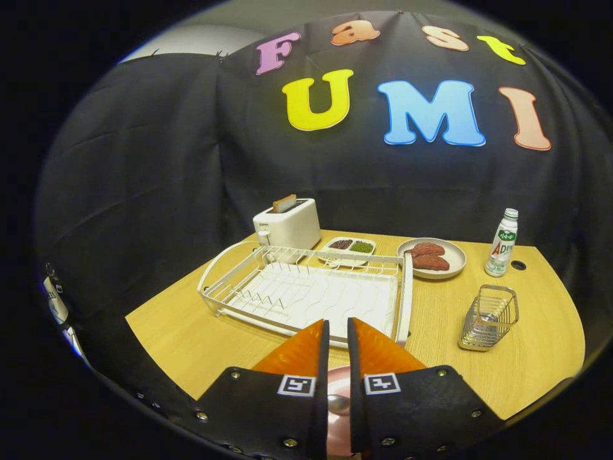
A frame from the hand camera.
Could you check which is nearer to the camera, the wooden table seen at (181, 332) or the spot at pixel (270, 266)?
I'd say the wooden table seen at (181, 332).

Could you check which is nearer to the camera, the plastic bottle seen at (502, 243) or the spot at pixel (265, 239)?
I'd say the plastic bottle seen at (502, 243).

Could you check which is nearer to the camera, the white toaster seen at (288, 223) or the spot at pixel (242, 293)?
I'd say the spot at pixel (242, 293).

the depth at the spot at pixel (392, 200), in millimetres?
It's about 694 millimetres away.

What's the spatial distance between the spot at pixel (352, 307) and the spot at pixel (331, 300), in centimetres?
My estimate is 5.5 centimetres.

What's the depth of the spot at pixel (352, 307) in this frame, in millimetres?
About 383 millimetres from the camera.

